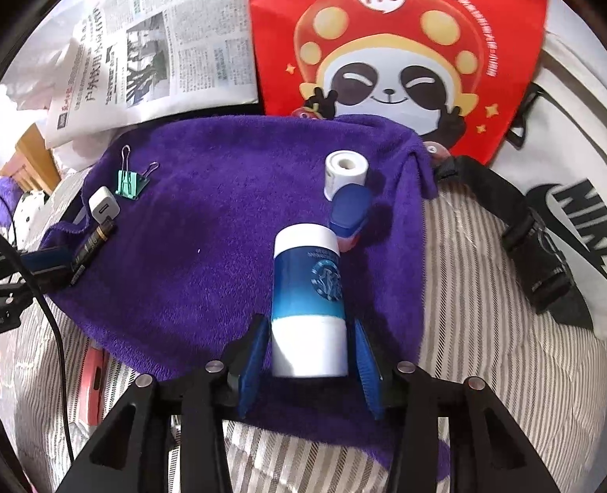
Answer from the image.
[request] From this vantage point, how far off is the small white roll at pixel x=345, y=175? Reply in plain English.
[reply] It's about 6.0 inches away.
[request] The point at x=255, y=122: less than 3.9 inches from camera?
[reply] no
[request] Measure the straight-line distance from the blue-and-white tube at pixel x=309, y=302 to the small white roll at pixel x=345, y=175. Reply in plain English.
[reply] Just about 3.6 inches.
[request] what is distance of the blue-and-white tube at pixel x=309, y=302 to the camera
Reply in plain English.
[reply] 4.1 inches from the camera.
